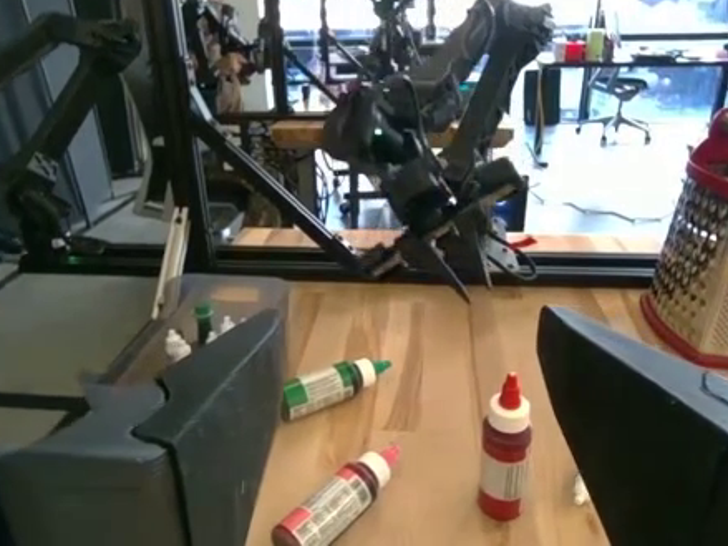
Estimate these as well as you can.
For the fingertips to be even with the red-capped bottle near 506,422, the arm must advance 20.4 centimeters.
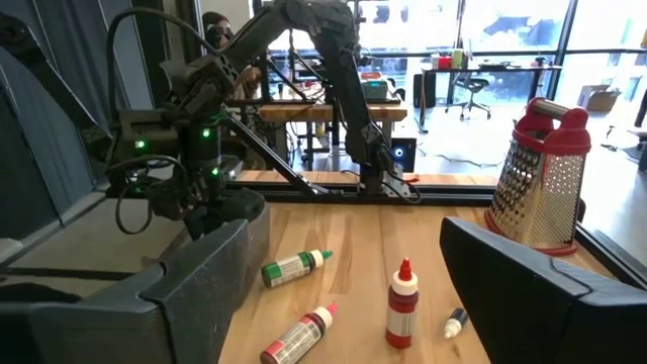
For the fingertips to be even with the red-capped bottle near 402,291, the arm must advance 20.3 centimeters.
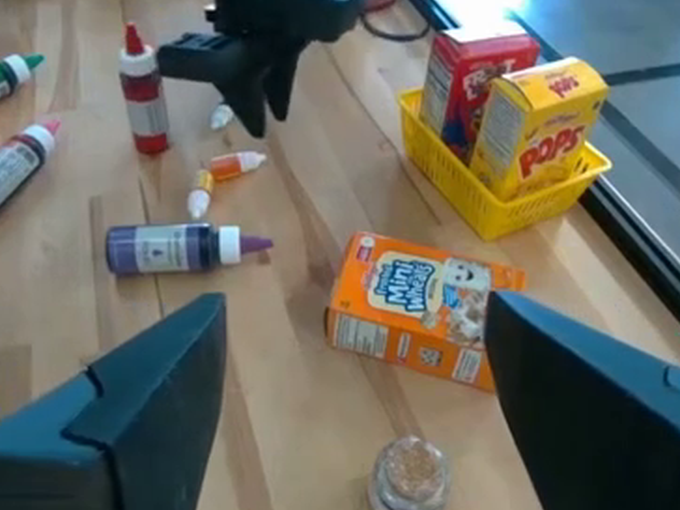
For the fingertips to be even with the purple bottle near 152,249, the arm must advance 30.3 centimeters.
